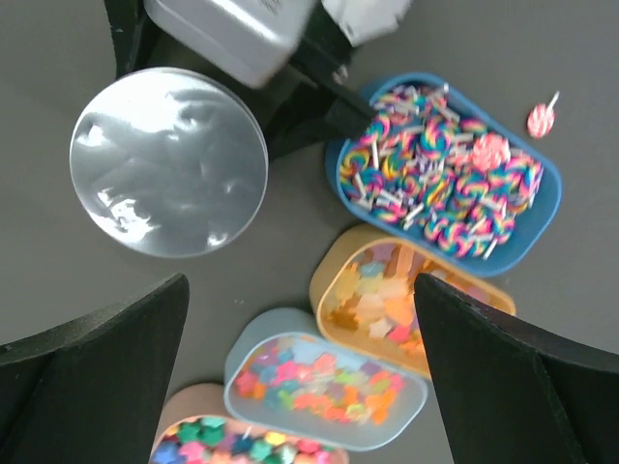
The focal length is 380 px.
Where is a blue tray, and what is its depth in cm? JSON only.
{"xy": [532, 222], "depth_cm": 31.4}
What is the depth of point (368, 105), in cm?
17.5
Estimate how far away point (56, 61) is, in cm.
22.8
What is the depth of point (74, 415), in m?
0.076
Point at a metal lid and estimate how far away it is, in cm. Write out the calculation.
Position in the image: (170, 161)
Edge pixels: (71, 162), (267, 162)
Apparent size = 267 − 71 = 196 px
True size ≈ 8.4 cm
Depth = focal length × true size / apparent size = 380 × 8.4 / 196 = 16.3 cm
